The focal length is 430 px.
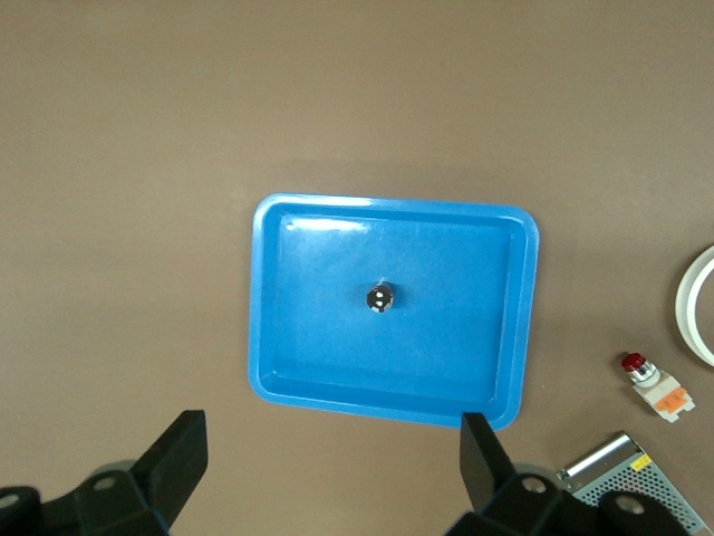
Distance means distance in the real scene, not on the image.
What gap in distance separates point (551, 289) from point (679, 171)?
0.617ft

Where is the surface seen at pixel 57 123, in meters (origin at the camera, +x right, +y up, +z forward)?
(-0.412, 0.203, 0.582)

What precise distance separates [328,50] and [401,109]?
0.374 ft

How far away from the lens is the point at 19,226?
60.8 cm

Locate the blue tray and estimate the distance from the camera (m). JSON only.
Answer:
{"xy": [267, 335], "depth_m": 0.558}

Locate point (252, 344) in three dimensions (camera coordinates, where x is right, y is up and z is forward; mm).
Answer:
(-137, -91, 549)

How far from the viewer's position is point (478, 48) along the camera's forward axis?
0.494 metres

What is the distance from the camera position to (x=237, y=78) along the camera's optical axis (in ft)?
1.769

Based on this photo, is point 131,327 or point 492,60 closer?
point 492,60

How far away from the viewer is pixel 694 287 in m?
0.466

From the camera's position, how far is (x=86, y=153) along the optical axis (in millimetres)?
581

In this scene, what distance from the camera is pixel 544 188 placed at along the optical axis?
1.638ft

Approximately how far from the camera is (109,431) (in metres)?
0.623

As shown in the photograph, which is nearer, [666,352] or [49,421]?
[666,352]

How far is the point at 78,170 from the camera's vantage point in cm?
58.5

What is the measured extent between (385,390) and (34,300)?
51.8cm

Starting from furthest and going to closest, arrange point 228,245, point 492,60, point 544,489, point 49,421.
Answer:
1. point 49,421
2. point 228,245
3. point 492,60
4. point 544,489

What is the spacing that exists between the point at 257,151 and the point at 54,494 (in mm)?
599
